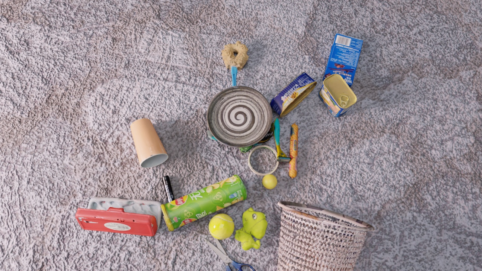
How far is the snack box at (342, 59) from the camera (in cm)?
103.7
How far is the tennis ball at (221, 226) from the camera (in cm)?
88.7
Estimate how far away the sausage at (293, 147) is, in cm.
96.4
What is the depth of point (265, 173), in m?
0.95
